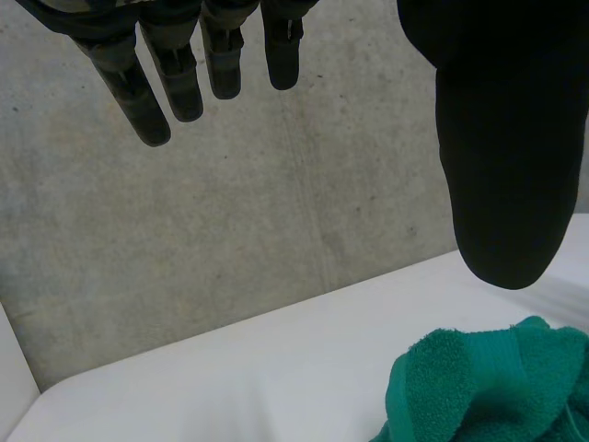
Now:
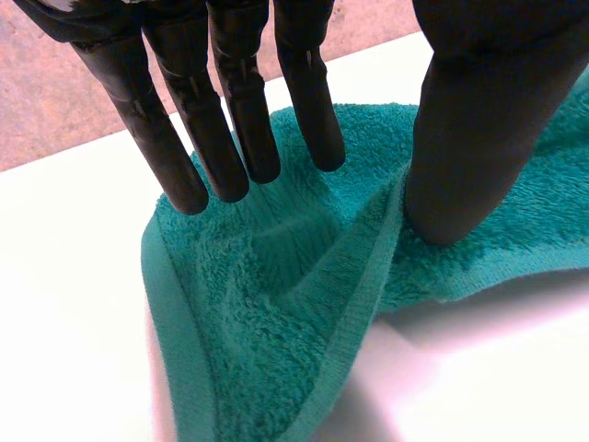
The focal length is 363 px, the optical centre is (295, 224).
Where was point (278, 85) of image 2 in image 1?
[360, 292]
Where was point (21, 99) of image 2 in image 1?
[165, 301]
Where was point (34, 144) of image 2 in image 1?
[166, 333]
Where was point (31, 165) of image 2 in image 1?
[162, 353]
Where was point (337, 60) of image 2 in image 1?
[410, 269]
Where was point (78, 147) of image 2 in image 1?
[197, 339]
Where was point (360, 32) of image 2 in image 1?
[430, 245]
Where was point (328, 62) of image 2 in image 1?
[402, 270]
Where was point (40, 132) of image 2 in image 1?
[171, 324]
